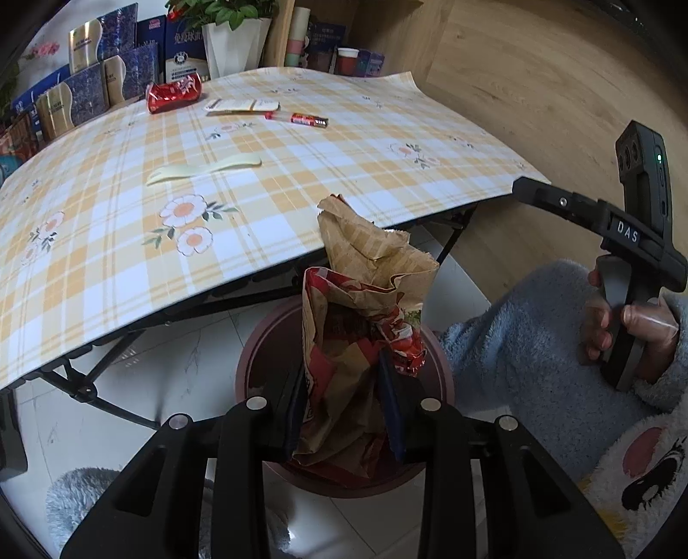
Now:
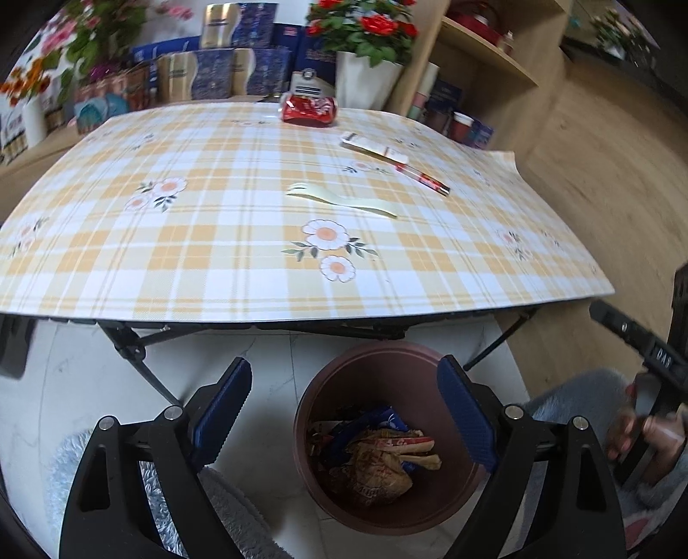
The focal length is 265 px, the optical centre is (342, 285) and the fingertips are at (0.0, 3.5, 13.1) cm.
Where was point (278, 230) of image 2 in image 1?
[138, 225]
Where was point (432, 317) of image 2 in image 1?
[308, 258]
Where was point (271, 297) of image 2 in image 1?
[135, 295]
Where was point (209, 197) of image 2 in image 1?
[81, 219]
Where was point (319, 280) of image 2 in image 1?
[176, 260]
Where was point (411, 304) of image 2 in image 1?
[278, 251]
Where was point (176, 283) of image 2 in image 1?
[64, 314]
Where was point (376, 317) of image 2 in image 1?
[238, 278]
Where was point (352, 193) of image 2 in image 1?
[213, 158]
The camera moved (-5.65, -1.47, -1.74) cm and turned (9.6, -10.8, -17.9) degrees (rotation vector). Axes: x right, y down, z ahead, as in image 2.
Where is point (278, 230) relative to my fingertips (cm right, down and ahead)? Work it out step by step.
Same point in image 1: (138, 225)
Lens distortion: too large to triangulate
Depth by eye ≈ 20.8 cm
Right of the camera ≈ -5.2 cm
Down from the camera ≈ -4.5 cm
From the fingertips = (right, down, depth) − fingertips = (-5.2, -4.5, 20.8) − (0.0, 3.5, 13.1) = (-5.2, -8.0, 7.7) cm
Between the fingers? no
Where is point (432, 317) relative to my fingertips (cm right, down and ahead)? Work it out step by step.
Same point in image 1: (308, 258)
Lens distortion: small
Corrected for the turn = (308, 258) rotated by (-9.6, 10.8, 17.9) degrees = (360, 301)
Shift in x = 360 − 432 = -72 px
Pixels from centre = 360 − 342 = 18 px
Depth = (focal length × move right − pixels from centre × move ahead) / shift = (265 × (-5.65) − 18 × (-1.74)) / (-72) = (-1497.25 − (-31.32)) / (-72) = -1465.93 / (-72) = 20.4 cm
Right of the camera ≈ 7.3 cm
Down from the camera ≈ 2.6 cm
From the fingertips = (right, down, depth) − fingertips = (7.3, 2.6, 20.4) − (0.0, 3.5, 13.1) = (7.3, -0.9, 7.3) cm
Between the fingers? no
